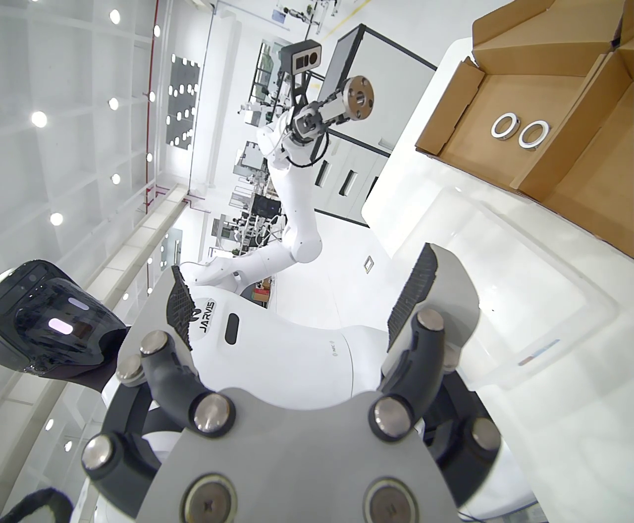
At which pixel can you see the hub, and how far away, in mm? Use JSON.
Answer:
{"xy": [358, 98], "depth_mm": 321}

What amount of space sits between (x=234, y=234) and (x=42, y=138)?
3409mm

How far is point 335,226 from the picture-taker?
3.271 metres

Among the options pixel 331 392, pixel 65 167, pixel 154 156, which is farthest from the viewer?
pixel 154 156

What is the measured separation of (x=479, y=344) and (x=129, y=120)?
6.041 metres

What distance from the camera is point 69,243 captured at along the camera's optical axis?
3.898 m

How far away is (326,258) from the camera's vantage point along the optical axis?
3286mm

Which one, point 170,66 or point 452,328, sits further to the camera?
point 170,66

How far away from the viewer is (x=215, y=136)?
5160 millimetres

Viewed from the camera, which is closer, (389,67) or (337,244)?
(389,67)

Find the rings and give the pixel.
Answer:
(505, 124)

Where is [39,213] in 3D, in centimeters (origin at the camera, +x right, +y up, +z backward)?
(-378.7, 58.2, -322.7)

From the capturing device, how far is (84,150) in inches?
145.51

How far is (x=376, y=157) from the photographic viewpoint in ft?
3.378

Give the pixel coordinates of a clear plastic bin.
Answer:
[569,317]

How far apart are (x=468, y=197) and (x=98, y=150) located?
5.464 m

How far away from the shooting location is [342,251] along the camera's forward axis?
285.2 cm

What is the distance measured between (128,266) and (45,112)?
8.909ft

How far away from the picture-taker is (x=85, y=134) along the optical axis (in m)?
3.639

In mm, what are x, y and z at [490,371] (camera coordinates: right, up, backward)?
(303, -190, -365)
